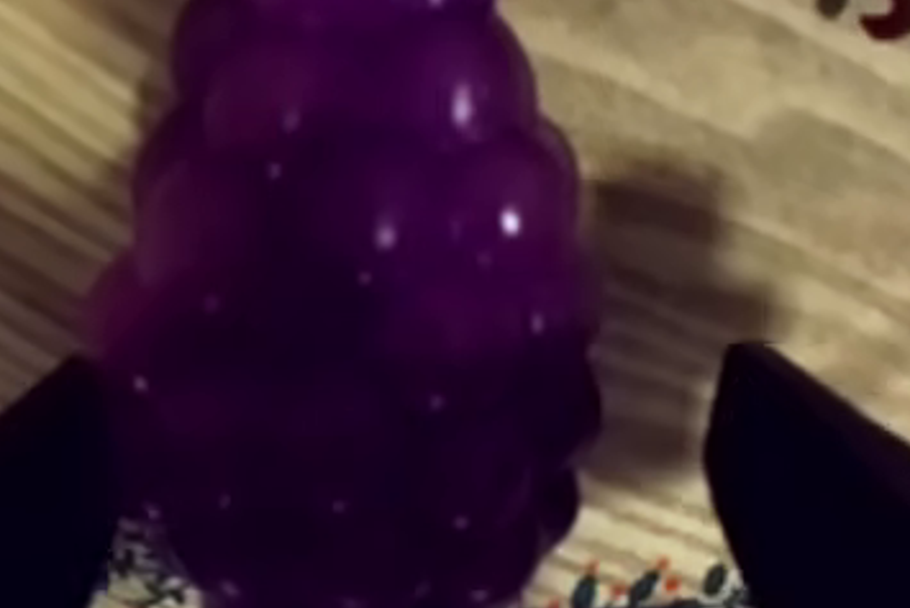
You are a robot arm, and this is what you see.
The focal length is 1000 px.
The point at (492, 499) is 5.7 cm above the table.
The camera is 15.2 cm above the table.
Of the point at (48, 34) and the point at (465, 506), the point at (465, 506) is higher.
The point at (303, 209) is 5.2 cm above the table.
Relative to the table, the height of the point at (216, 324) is 5.5 cm.
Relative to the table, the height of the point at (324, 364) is 5.7 cm.
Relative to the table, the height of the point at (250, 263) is 5.4 cm.
